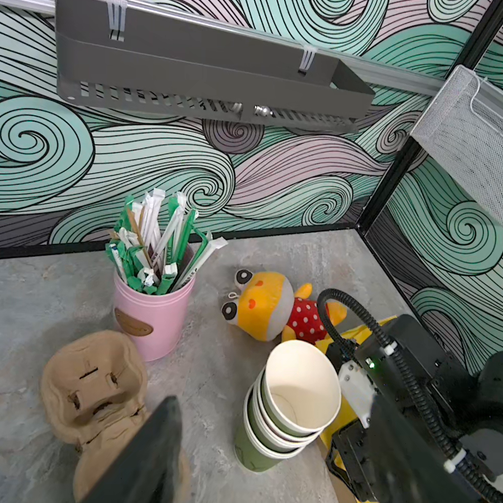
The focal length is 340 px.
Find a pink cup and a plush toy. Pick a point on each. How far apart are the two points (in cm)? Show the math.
Pink cup: pixel (154, 317), depth ≈ 44.3 cm
Plush toy: pixel (265, 304), depth ≈ 56.5 cm
Gap in the image plane ≈ 14.2 cm
Depth gap = 56.5 − 44.3 = 12.2 cm
Straight-line distance = √(gap in the image plane² + depth gap²) = √(14.2² + 12.2²) = 18.7 cm
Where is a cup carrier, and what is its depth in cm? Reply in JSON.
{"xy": [93, 390], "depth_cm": 43.6}
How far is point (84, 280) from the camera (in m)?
0.57
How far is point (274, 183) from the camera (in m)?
0.76
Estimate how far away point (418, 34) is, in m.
0.64
